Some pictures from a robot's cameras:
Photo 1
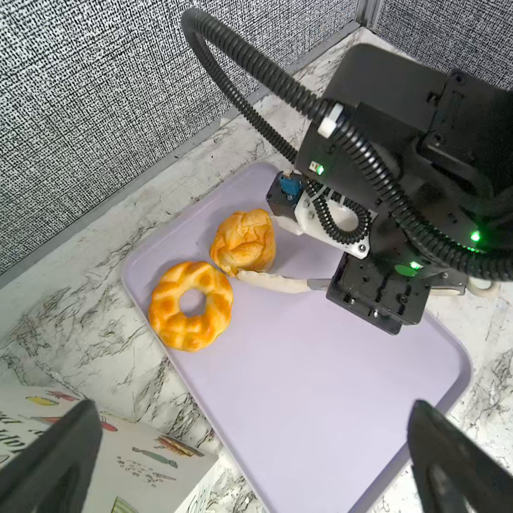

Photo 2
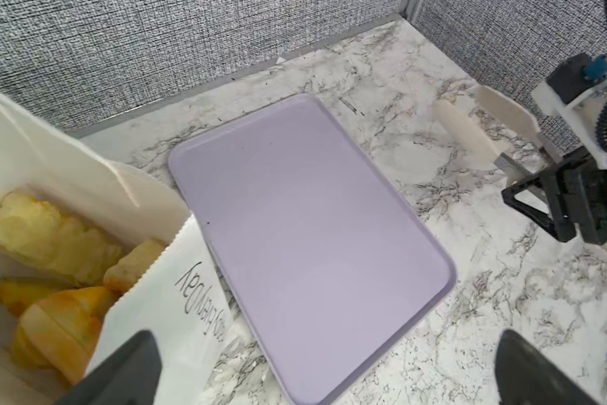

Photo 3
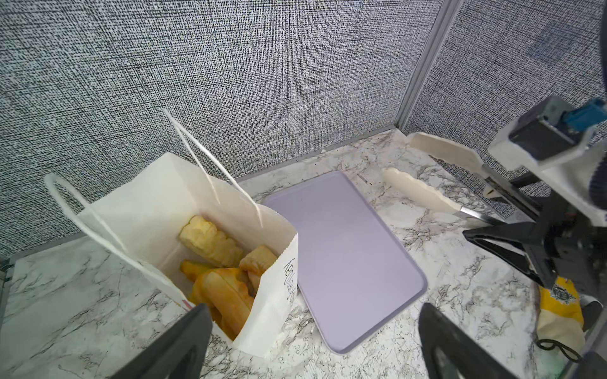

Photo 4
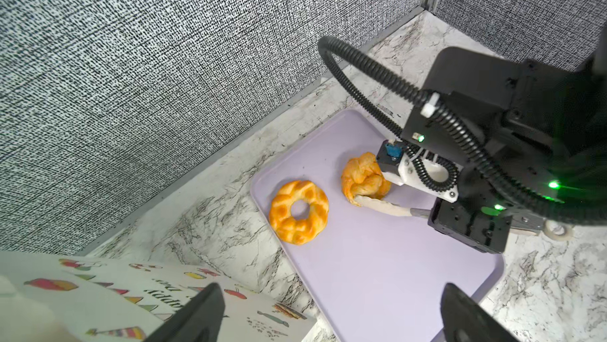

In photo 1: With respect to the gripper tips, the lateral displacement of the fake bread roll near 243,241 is 3 millimeters to the left.
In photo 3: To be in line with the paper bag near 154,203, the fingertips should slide 216 millimeters to the left.
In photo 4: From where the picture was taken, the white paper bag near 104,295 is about 155 millimeters away.
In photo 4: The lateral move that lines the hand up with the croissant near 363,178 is 61 millimeters to the right.
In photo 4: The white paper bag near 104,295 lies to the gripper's left.
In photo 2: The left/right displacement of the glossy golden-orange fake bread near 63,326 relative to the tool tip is 153 millimeters to the left.
